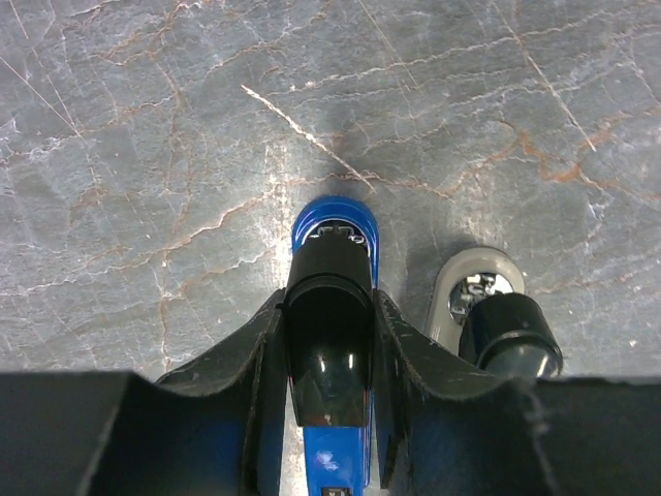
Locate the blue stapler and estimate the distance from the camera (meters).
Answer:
(334, 220), 0.160 meters

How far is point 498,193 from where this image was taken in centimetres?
16.9

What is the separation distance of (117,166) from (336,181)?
96mm

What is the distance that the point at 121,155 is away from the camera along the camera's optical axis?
174 mm

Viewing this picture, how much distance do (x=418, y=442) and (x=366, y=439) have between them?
0.329 ft

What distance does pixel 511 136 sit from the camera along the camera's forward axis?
6.36 inches

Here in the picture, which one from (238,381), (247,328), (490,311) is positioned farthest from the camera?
(490,311)

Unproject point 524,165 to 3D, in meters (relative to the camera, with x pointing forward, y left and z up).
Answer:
(0.165, -0.077, 0.034)

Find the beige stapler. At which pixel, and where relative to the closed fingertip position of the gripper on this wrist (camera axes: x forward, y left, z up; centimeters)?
(451, 302), offset (3.0, -5.3, -0.4)

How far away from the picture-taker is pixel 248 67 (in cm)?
16.0

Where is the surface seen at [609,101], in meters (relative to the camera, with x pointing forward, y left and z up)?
(0.155, -0.106, 0.057)

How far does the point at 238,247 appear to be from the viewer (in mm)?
183

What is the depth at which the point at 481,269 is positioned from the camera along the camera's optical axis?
174mm

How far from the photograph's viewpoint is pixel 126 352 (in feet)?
0.669

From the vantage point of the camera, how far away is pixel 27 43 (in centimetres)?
16.3

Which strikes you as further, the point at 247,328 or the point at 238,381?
the point at 247,328

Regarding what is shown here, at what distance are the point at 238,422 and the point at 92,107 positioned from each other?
0.526ft

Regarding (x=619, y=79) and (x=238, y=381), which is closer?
(x=238, y=381)

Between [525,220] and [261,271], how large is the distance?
0.385 ft
